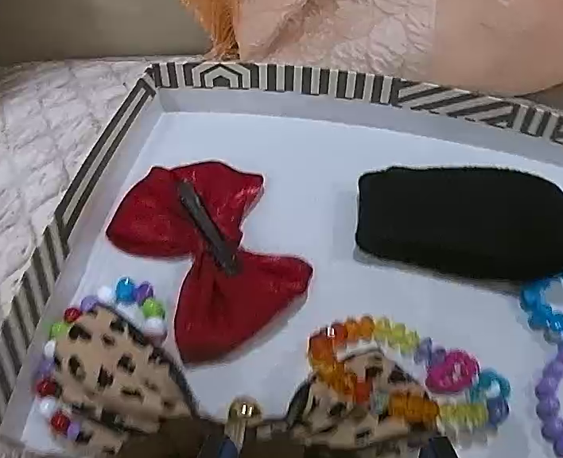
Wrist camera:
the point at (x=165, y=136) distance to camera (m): 0.29
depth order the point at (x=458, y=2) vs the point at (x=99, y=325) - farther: point at (x=458, y=2)
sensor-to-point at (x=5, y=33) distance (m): 0.41
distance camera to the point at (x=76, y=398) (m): 0.16
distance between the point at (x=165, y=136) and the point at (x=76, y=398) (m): 0.18
